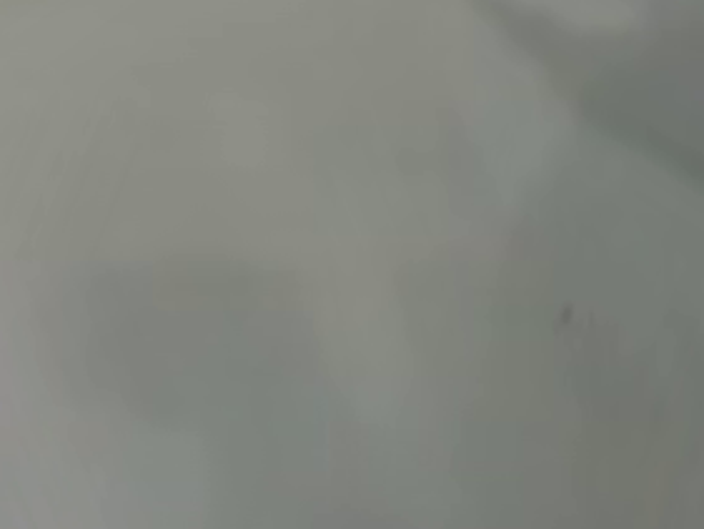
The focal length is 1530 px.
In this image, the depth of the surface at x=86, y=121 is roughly 37 cm.
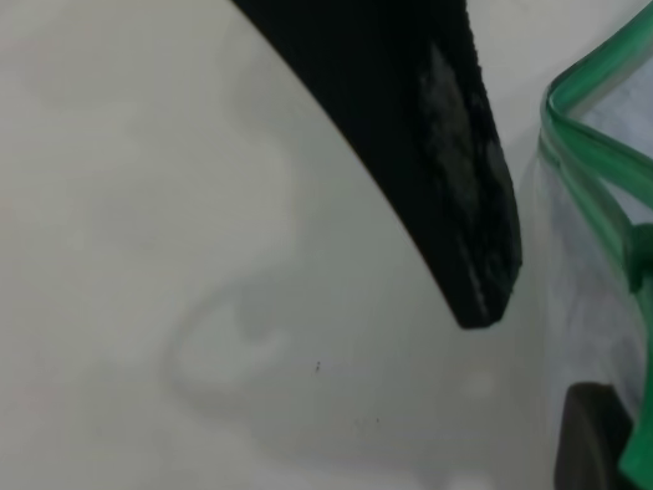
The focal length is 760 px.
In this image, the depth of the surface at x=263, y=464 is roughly 27 cm.
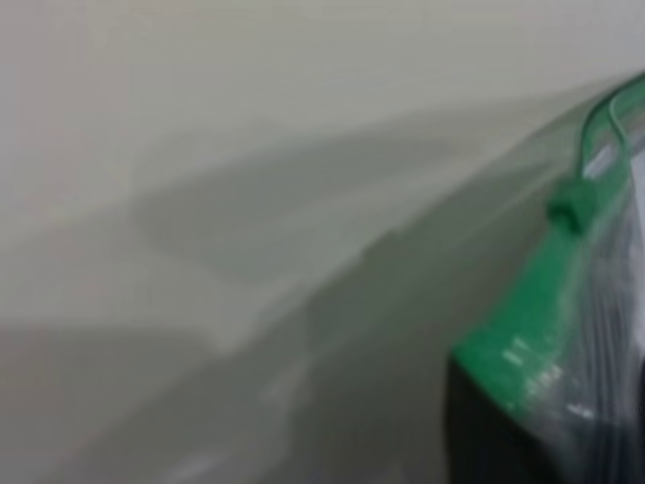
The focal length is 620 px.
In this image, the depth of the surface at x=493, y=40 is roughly 20 cm.
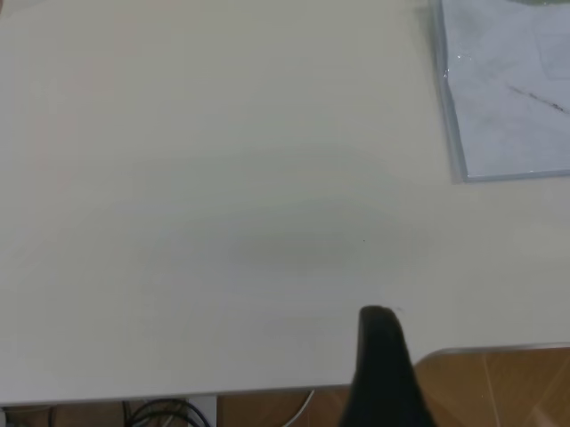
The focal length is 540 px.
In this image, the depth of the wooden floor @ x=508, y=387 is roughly 129 cm.
